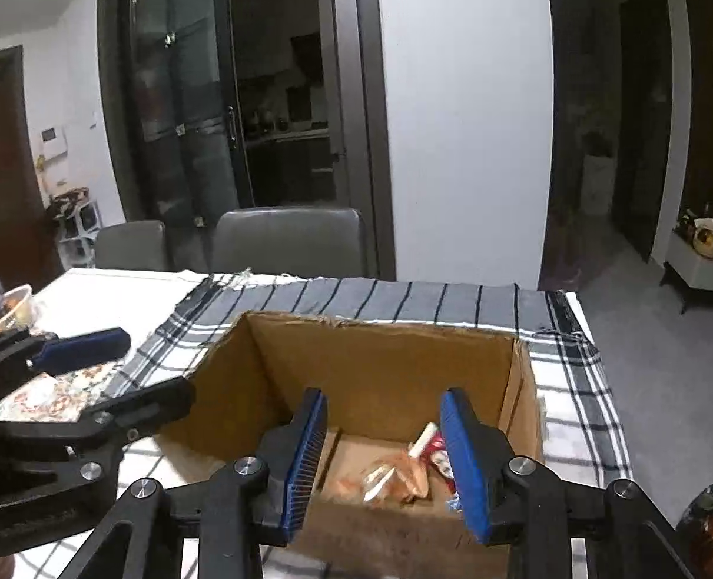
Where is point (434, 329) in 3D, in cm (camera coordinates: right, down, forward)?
(5.8, 3.0, 26.5)

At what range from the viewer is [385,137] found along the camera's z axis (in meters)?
1.250

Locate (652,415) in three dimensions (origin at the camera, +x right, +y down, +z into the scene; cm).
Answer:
(117.1, 49.8, 102.2)

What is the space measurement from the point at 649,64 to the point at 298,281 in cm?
295.7

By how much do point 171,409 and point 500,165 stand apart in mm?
1293

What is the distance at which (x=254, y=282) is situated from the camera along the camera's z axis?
27.48 inches

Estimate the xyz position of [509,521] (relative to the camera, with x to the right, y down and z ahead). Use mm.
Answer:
(31, 48, 58)

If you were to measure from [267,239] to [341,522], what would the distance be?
0.659 meters

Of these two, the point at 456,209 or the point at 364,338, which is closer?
the point at 364,338

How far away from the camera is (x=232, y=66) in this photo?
1.322 m

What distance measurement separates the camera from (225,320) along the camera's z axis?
59.1 centimetres

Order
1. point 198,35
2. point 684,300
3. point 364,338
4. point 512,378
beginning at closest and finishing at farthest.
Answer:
point 512,378 < point 364,338 < point 198,35 < point 684,300

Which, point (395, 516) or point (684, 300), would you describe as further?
point (684, 300)

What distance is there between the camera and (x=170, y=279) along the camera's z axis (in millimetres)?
768

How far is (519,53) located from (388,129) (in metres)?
0.555

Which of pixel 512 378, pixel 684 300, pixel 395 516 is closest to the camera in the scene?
pixel 395 516

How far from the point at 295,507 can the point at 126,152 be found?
7.398 ft

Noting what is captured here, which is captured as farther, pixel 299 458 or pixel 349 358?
pixel 349 358

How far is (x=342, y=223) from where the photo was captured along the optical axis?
0.707 meters

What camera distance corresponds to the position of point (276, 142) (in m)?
3.265

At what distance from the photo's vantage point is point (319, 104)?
3.350 m

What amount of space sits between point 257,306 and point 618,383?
1450mm

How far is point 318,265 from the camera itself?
0.719 m
